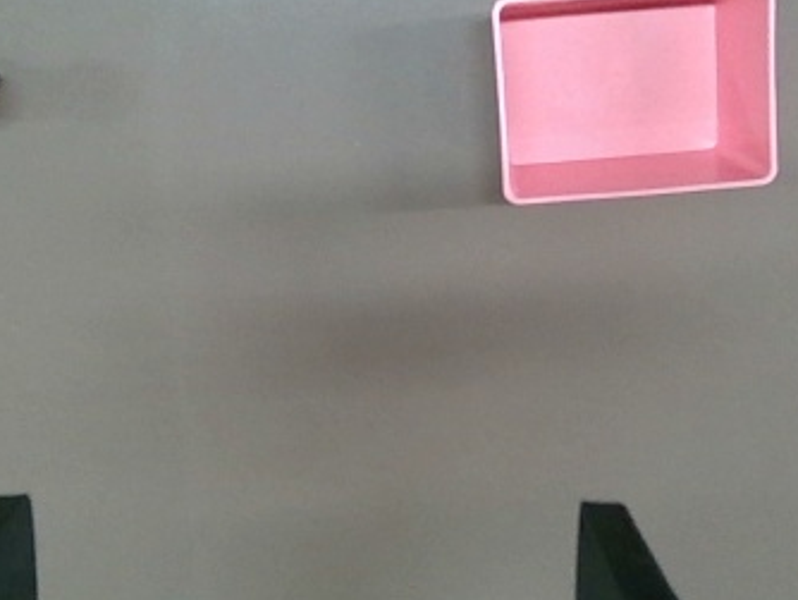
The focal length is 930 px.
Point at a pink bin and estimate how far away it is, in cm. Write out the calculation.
Position in the image: (634, 89)
Edges: (499, 100), (773, 79)
Apparent span = sqrt((773 - 499)**2 + (100 - 79)**2) = 275 px
Real span ~ 15.1 cm
Distance = focal length * real span / apparent span = 930 * 15.1 / 275 = 51.1 cm
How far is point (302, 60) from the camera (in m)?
0.552
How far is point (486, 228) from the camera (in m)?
0.567
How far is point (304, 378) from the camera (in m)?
0.589
